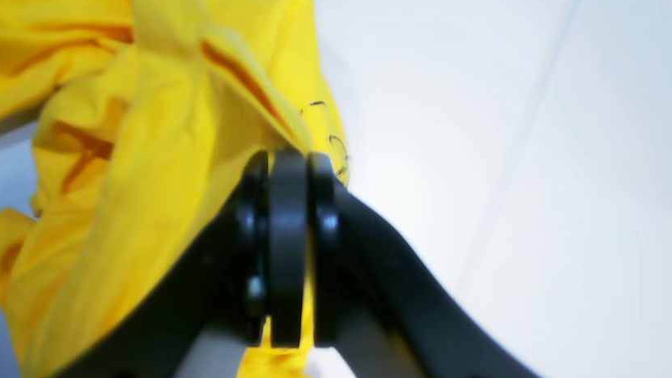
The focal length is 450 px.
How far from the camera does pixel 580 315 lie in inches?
12.38

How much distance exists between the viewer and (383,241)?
0.285 feet

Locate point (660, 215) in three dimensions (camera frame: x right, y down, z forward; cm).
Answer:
(22.5, 2.0, 32.9)

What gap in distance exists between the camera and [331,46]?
0.325 meters

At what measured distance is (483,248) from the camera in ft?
1.027

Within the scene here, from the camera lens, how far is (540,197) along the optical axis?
1.059 feet

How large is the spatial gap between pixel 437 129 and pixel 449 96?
0.025 metres

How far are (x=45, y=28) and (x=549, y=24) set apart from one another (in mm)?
338

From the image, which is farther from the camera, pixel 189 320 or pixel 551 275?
pixel 551 275

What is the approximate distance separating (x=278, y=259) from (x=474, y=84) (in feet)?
0.912

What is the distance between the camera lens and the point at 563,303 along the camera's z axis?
314mm

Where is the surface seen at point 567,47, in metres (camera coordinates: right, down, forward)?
(0.163, -0.099, 0.341)

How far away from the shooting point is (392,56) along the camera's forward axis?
0.328 meters

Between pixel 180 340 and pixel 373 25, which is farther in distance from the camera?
pixel 373 25

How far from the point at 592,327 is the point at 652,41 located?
20.8cm

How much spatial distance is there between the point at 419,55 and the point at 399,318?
0.288m

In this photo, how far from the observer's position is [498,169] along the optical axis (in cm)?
32.2

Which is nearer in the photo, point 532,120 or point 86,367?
point 86,367

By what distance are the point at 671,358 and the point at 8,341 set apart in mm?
451

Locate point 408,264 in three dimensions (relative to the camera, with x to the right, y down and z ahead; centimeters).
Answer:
(1.3, 1.4, 8.2)

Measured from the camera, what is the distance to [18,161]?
29.1cm
